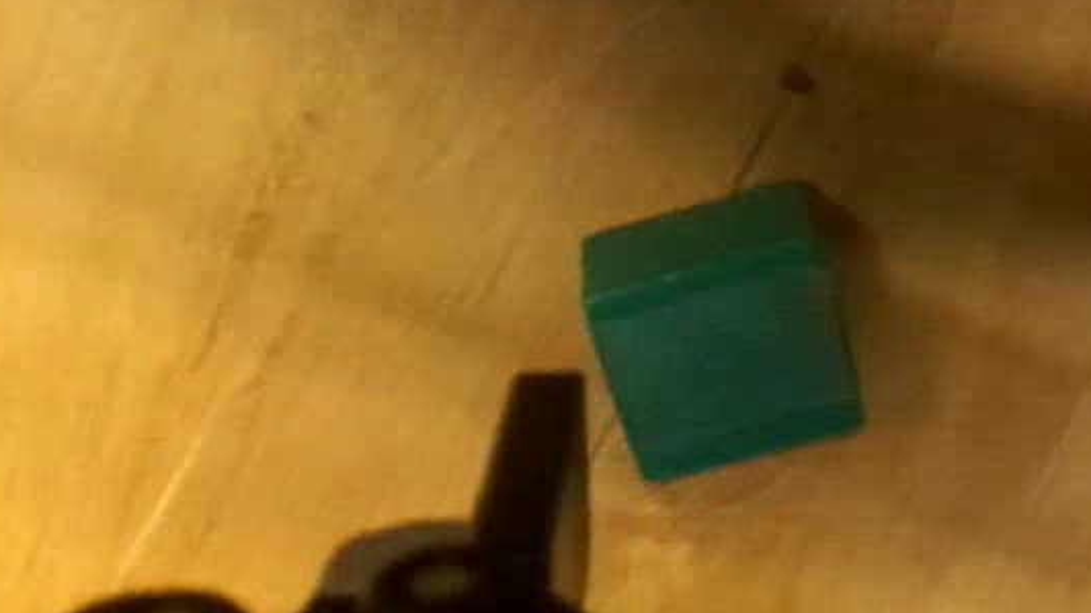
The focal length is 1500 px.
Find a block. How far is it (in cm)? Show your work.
Pixel: (722, 335)
Opposite edges: (700, 203), (769, 456)
Apparent size = √((769 - 700)² + (456 - 203)²) = 262 px
Physical size ≈ 4.7 cm
Distance from the camera = focal length × physical size / apparent size = 1500 × 4.7 / 262 = 26.9 cm
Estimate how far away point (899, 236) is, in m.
0.286
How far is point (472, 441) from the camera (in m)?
0.296
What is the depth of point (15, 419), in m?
0.287
